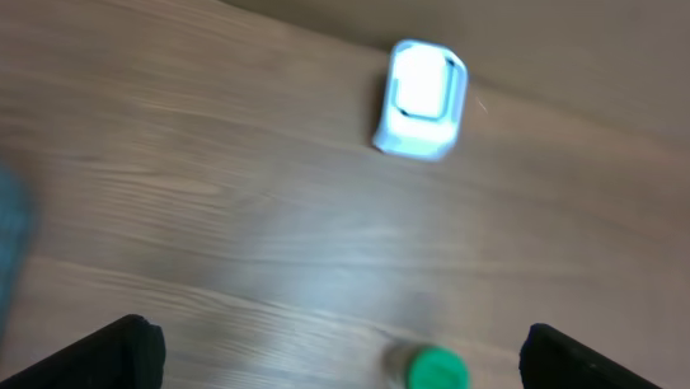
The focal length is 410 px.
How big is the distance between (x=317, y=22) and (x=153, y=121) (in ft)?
0.86

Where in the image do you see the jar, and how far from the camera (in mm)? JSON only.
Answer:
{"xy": [439, 380], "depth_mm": 425}

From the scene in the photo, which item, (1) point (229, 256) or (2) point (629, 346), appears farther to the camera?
(2) point (629, 346)

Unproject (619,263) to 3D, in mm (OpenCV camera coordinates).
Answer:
(403, 102, 609)

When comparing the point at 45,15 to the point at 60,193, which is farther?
the point at 45,15

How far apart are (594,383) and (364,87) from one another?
0.55 metres

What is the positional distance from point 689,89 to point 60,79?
815mm

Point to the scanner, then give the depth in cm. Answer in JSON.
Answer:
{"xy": [419, 102], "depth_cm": 51.3}

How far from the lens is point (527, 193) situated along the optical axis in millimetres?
602

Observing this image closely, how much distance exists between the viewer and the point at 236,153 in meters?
0.52

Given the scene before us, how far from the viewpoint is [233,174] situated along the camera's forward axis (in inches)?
20.13

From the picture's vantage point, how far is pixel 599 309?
58.3cm

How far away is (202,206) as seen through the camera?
19.42 inches

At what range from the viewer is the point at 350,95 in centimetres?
57.5

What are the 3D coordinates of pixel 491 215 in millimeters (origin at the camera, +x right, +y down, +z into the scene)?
(203, 29, 580)

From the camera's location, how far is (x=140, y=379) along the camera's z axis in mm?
91

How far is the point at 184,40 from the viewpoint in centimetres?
54.0

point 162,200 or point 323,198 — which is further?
point 323,198

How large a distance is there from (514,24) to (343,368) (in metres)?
0.47
